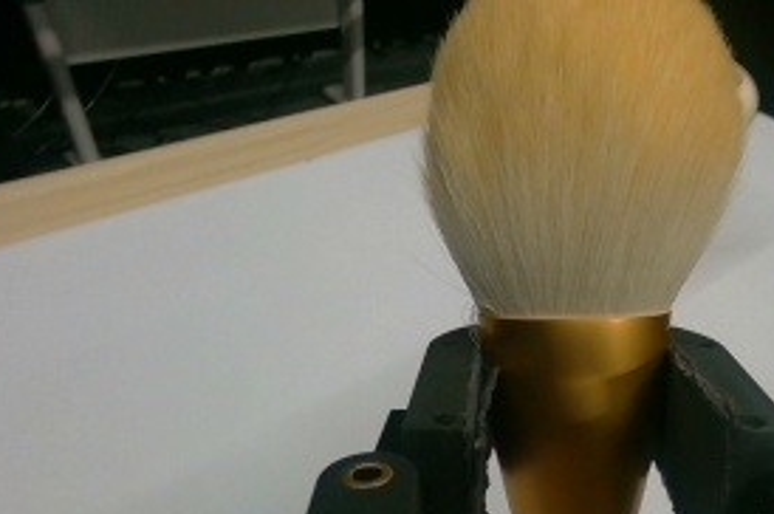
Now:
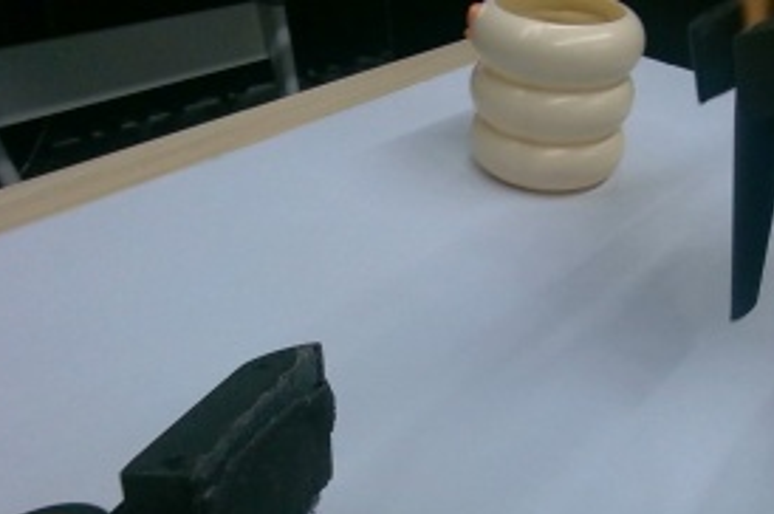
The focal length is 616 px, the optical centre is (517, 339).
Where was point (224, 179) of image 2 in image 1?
[312, 187]
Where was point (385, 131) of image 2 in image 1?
hidden
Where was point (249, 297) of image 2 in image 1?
[332, 323]
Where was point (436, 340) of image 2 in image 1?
hidden
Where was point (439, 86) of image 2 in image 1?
hidden
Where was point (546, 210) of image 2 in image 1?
hidden
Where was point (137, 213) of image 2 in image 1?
[226, 213]
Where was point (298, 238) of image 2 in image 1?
[381, 263]
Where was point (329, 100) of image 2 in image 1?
[414, 106]
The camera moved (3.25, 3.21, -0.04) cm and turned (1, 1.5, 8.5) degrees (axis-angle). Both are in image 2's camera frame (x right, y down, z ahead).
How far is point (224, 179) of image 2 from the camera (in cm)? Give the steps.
In image 1: (312, 187)
Lens distortion: small
Corrected for the turn = (312, 187) rotated by (-1, -1.5, -8.5) degrees = (275, 230)
Parallax in x = 275 - 224 = 51 px
Pixels from centre = 275 - 517 = -242 px
Depth = (focal length × move right - pixels from centre × move ahead) / parallax = (616 × 3.25 - (-242) × (-0.04)) / 51 = (2002 - 9.68) / 51 = 1992.32 / 51 = 39.1 cm
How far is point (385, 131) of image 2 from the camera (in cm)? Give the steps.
In image 1: hidden, so can't triangulate
Depth ≈ 44.5 cm
